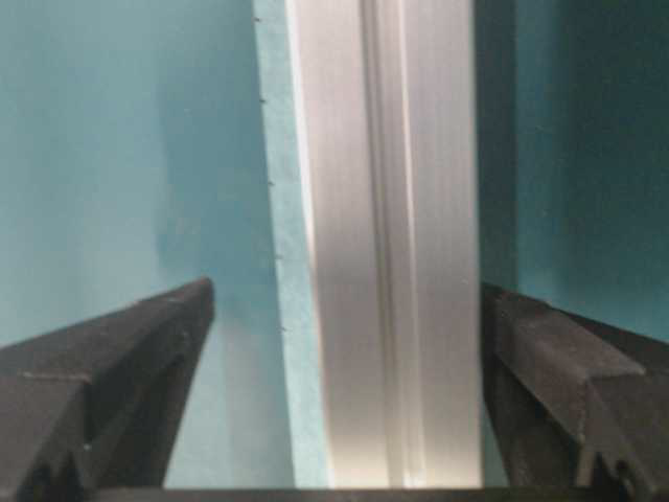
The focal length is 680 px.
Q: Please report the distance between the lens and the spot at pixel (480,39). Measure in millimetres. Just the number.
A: 161
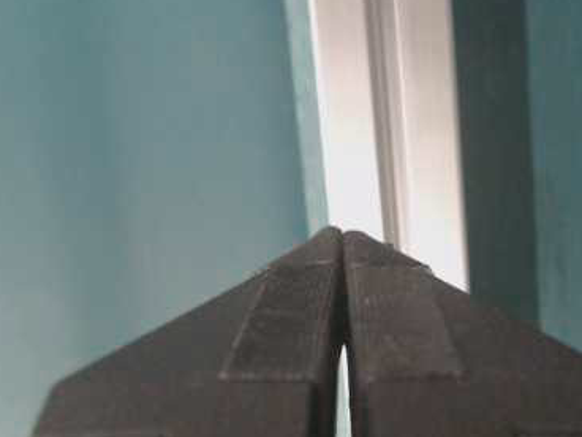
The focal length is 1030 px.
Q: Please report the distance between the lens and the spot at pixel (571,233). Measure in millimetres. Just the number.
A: 274
